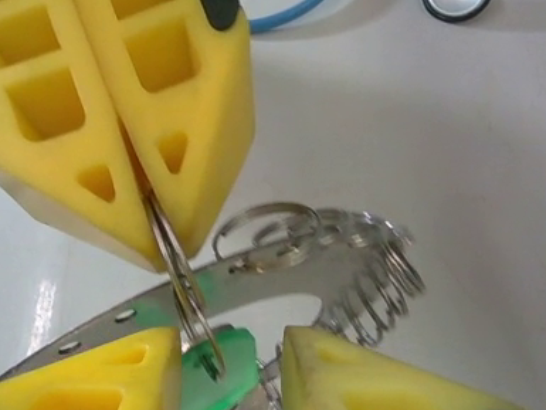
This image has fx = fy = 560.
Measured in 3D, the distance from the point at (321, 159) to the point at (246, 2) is 14.6 centimetres.
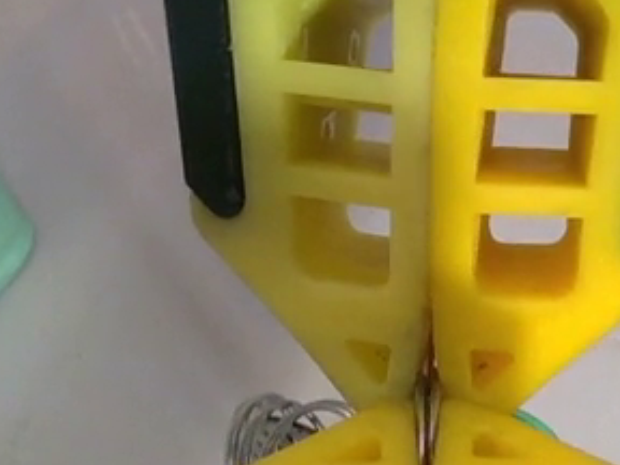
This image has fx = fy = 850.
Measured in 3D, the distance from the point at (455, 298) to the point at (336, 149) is 1.9 centimetres.
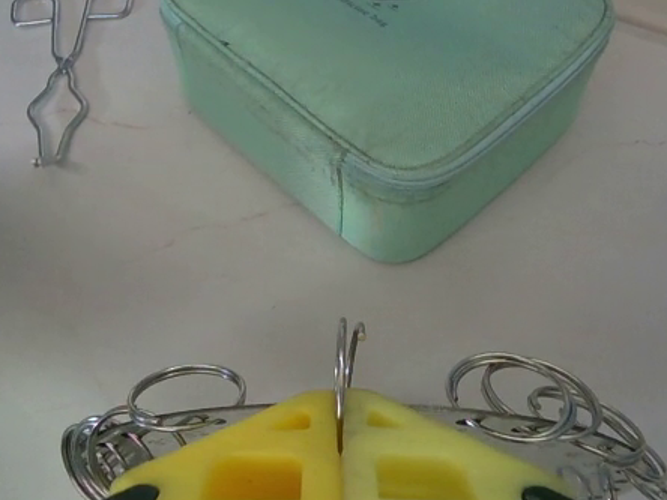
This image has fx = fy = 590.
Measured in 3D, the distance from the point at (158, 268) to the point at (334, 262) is 11.3 centimetres.
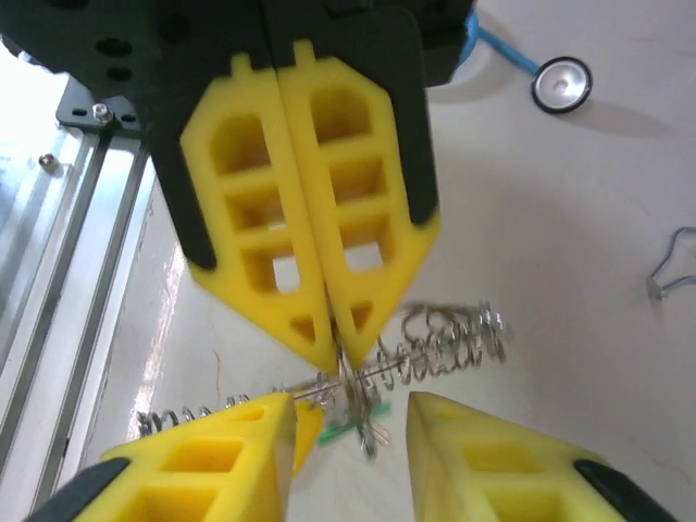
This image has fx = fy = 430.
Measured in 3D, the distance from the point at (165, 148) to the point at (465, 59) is 34.3 centimetres.
